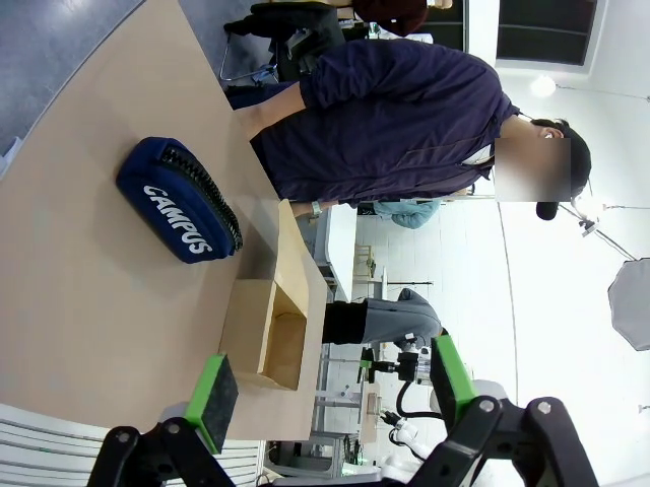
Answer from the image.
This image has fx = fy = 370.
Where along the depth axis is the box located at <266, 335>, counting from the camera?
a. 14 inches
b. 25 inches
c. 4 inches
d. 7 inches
b. 25 inches
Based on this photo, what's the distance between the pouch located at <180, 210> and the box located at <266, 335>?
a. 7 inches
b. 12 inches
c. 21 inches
b. 12 inches
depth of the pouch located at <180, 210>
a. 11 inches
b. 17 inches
b. 17 inches
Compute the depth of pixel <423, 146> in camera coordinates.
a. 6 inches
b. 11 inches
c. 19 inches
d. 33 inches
d. 33 inches
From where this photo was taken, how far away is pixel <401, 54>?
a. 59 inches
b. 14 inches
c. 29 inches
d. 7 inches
c. 29 inches
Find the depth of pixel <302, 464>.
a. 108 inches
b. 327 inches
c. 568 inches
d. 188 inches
a. 108 inches
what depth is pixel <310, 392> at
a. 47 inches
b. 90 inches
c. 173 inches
a. 47 inches
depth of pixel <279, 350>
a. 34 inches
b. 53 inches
a. 34 inches
